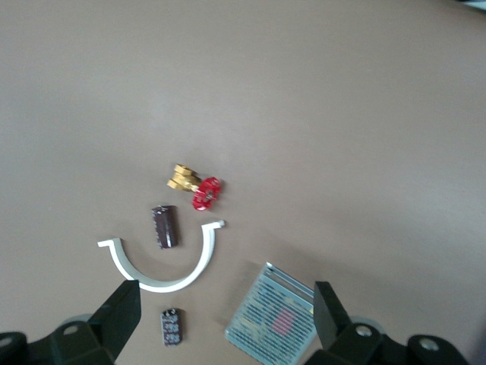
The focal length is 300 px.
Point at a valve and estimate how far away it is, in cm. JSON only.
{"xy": [184, 180], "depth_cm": 42.4}
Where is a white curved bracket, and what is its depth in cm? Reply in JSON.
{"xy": [127, 269], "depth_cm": 45.4}
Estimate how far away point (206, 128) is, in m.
0.438
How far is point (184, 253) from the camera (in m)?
0.456
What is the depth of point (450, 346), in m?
0.094
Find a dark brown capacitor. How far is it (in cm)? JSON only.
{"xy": [164, 220], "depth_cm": 43.1}
